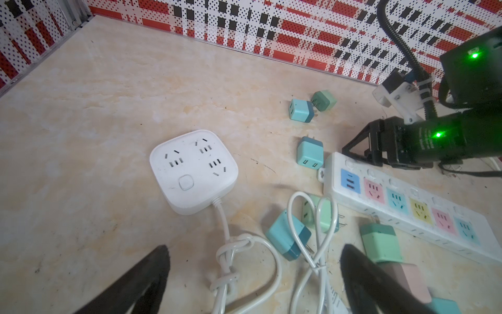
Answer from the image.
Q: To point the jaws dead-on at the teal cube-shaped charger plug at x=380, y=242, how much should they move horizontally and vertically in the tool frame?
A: right: 172 mm and down: 119 mm
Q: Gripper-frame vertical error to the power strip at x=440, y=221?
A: down: 130 mm
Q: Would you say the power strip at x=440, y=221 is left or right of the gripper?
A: right
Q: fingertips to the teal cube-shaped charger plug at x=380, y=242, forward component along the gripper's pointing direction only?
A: 101 mm
